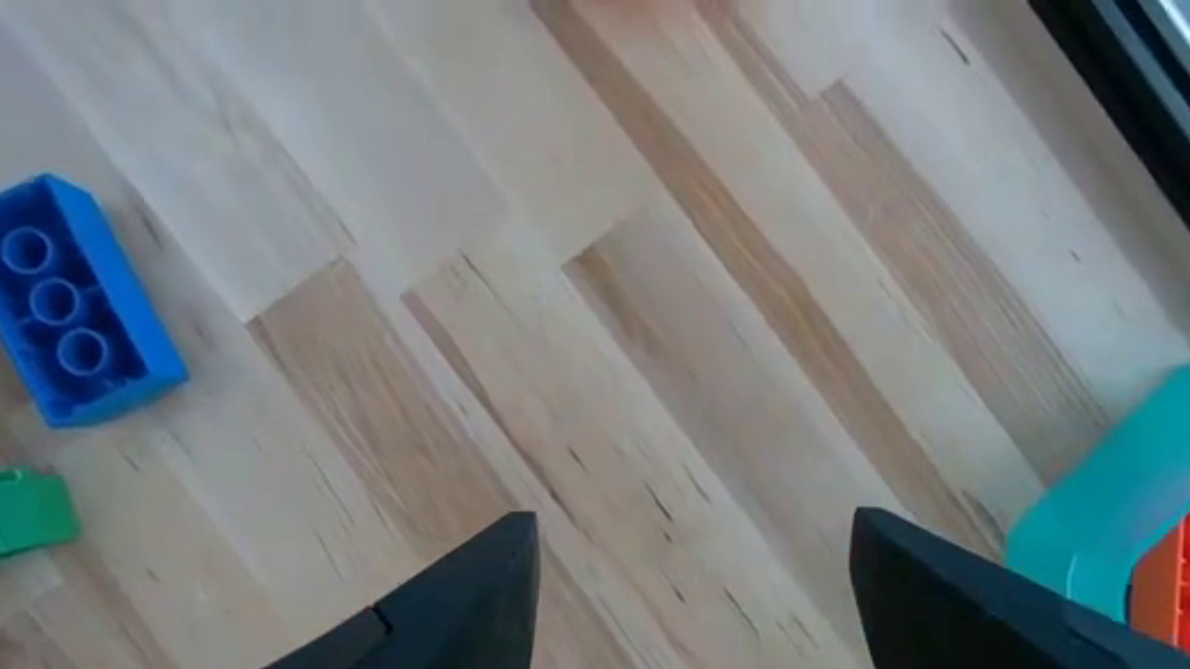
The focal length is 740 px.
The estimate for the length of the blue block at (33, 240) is 6.7 cm.
